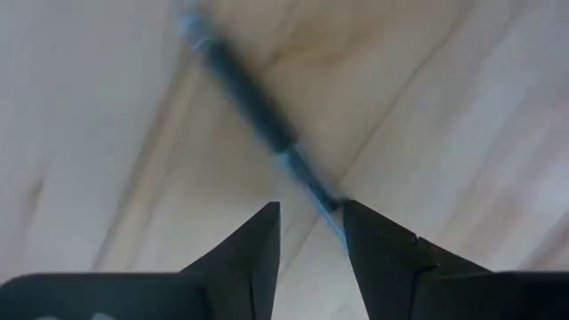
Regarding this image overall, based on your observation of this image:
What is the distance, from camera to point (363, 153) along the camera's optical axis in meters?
0.12

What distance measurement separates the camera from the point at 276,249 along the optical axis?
9.0cm

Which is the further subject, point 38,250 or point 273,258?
point 38,250

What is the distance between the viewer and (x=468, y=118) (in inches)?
4.65

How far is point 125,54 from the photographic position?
8.9cm

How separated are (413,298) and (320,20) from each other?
0.08 m

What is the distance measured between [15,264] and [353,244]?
0.12 metres

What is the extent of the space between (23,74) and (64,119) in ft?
0.05

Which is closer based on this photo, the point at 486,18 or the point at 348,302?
the point at 486,18

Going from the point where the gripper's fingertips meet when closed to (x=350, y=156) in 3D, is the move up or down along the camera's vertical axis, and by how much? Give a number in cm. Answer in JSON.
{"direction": "up", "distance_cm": 2.0}

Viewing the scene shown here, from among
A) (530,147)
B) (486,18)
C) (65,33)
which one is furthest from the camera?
(530,147)

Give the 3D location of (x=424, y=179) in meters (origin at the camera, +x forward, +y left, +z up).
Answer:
(0.125, -0.060, -0.008)

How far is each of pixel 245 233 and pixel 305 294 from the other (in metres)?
0.07

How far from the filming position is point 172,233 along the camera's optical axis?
113mm

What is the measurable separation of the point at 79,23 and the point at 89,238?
7.4 centimetres

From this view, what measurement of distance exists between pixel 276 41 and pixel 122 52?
0.05 meters

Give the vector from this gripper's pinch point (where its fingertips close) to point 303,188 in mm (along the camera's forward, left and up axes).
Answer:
(7, 3, 8)

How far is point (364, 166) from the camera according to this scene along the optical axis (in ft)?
0.39

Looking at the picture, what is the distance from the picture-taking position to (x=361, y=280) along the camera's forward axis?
0.294 feet

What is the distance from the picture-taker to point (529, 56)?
0.11m

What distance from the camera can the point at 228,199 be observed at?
4.40 inches

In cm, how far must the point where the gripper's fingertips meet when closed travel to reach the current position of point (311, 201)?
1.0

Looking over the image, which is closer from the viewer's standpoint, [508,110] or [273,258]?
[273,258]

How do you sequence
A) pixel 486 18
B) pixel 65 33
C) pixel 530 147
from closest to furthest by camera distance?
pixel 65 33 → pixel 486 18 → pixel 530 147

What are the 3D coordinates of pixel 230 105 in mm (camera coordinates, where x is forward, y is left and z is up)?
(100, 19, 19)

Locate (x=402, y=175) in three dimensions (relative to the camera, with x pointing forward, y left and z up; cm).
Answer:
(12.2, -5.0, -0.6)

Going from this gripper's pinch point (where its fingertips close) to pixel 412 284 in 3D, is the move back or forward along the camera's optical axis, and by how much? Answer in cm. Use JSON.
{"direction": "back", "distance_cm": 4.9}
